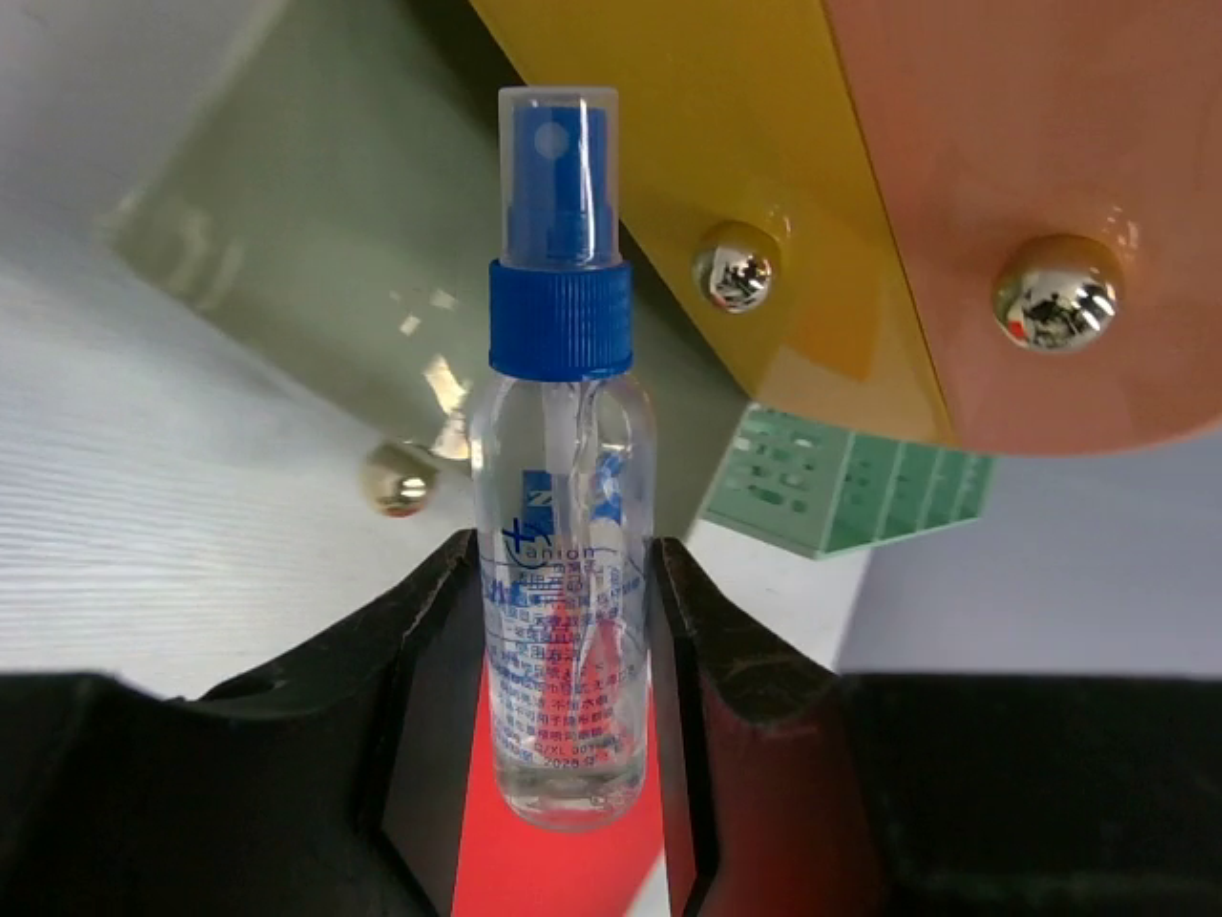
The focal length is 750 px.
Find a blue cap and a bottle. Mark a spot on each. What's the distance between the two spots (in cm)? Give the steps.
Blue cap: pixel (562, 281), depth ≈ 11.1 cm
Bottle: pixel (562, 421), depth ≈ 11.7 cm
Offset across the image ≈ 2.0 cm
Depth offset = 11.7 - 11.1 = 0.6 cm
Distance = √(offset across the image² + depth offset²) = √(2.0² + 0.6²) = 2.1 cm
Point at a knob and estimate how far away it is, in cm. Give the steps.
Position in the image: (1058, 295)
Edges: (1058, 235), (1058, 352)
Size in the image = 352 - 235 = 117 px
True size ≈ 2.2 cm
Depth = focal length · true size / size in the image = 750 · 2.2 / 117 = 14.1 cm
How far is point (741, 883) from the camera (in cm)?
6.6
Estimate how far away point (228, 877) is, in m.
0.053
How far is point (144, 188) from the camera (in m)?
0.206
